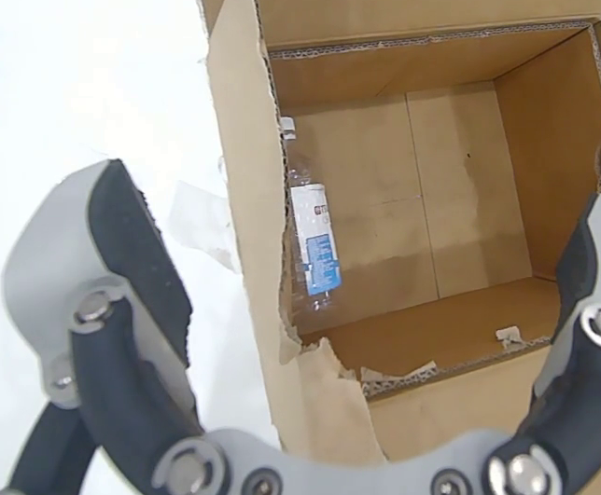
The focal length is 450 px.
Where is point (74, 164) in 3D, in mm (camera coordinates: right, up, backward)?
(-204, 75, -420)

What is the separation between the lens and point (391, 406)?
297 mm

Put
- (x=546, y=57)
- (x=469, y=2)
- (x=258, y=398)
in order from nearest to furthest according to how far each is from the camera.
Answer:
(x=469, y=2)
(x=546, y=57)
(x=258, y=398)

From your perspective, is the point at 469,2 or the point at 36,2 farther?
the point at 36,2

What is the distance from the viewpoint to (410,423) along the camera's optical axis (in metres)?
0.294

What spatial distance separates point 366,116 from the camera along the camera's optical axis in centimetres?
44.2

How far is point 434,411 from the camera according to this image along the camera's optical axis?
11.66 inches

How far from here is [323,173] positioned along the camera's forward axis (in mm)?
442

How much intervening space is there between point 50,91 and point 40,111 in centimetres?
2.0

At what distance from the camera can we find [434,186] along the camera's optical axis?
45.6 centimetres

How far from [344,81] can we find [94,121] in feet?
0.766

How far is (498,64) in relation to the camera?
386 millimetres

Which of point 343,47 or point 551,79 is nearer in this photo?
point 343,47

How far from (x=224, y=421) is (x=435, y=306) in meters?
0.229

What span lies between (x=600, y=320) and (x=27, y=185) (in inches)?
17.96

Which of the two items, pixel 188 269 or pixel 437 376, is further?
pixel 188 269

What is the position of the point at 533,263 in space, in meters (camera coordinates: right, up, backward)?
(0.256, -0.020, -0.471)

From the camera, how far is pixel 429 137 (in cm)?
45.2

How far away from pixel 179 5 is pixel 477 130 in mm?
332

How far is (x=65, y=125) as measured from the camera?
416 millimetres

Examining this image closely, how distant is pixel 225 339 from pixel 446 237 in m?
0.243

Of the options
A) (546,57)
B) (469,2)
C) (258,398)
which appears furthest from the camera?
(258,398)

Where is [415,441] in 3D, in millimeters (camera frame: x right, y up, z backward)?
(73, -121, -291)
